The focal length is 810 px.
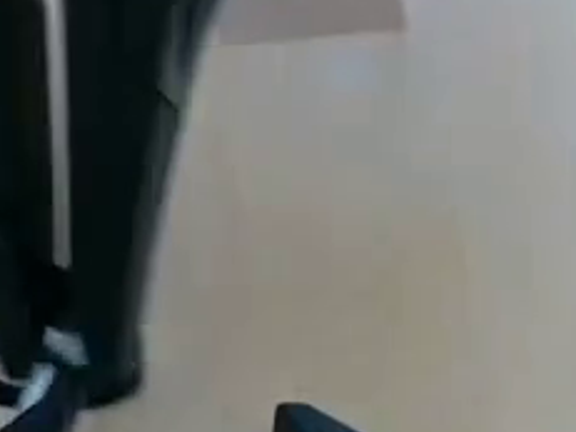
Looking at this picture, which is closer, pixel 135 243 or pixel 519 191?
pixel 135 243

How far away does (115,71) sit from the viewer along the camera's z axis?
0.109 metres

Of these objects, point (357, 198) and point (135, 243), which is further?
point (357, 198)

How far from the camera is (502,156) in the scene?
0.644 feet

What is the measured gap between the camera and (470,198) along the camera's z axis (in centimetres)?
19.1

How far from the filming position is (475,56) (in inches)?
8.16

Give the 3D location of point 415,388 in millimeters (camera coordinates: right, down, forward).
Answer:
(25, 35, 173)

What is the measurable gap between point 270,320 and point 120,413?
38 millimetres

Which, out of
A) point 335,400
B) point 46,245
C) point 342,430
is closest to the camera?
point 342,430

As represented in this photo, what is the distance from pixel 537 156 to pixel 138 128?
112 mm

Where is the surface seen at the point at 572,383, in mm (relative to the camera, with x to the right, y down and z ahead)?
(55, 34, 175)

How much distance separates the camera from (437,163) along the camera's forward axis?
195mm

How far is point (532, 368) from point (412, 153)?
53 mm

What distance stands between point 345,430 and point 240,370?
0.077 metres

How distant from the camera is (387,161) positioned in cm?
19.4

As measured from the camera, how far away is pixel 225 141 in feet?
0.636

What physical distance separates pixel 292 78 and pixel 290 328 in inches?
2.45

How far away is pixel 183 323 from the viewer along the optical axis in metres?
0.174

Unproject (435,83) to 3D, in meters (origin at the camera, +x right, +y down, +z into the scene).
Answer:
(0.032, -0.030, 0.203)

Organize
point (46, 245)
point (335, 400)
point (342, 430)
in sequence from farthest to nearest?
1. point (335, 400)
2. point (46, 245)
3. point (342, 430)

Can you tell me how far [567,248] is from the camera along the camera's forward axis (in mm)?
188

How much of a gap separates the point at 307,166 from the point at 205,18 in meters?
0.082

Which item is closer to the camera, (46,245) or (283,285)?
(46,245)
